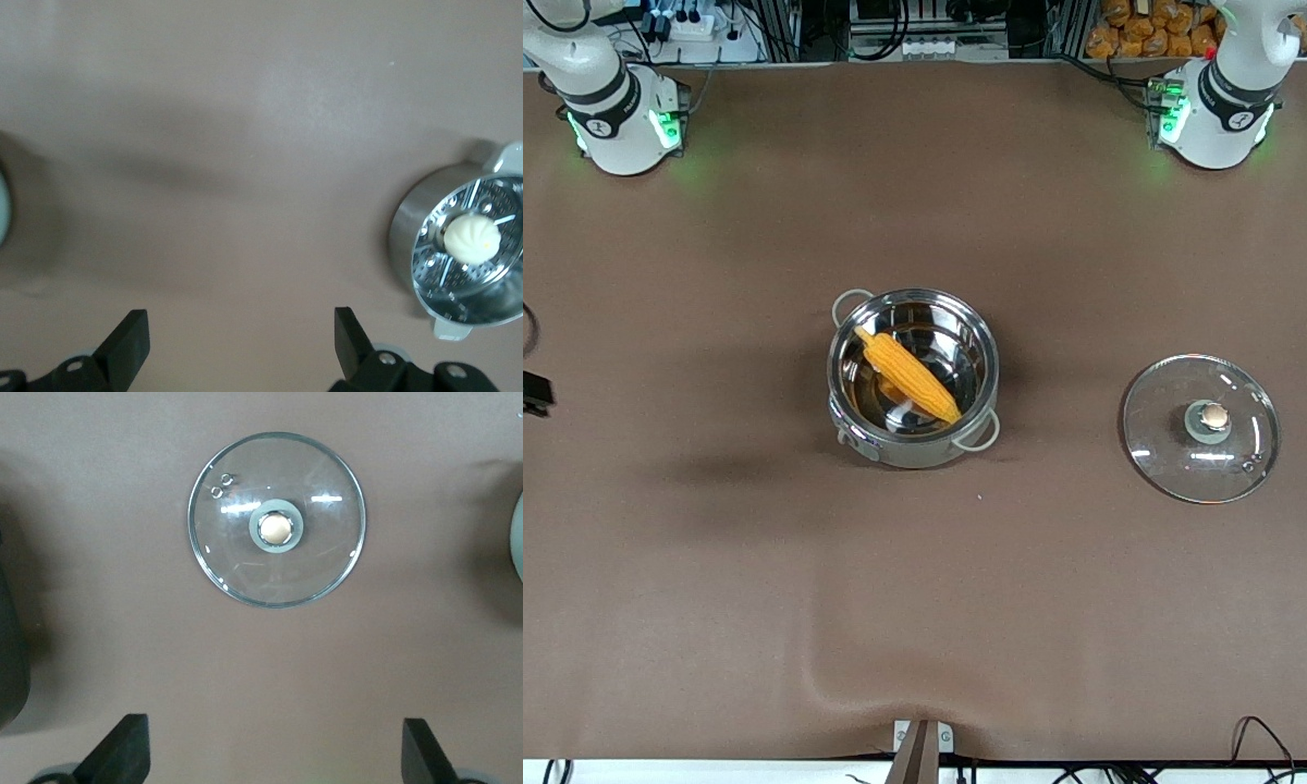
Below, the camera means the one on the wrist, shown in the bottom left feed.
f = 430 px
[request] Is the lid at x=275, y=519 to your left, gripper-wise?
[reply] Yes
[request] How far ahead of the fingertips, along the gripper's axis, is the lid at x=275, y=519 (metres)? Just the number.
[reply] 0.378
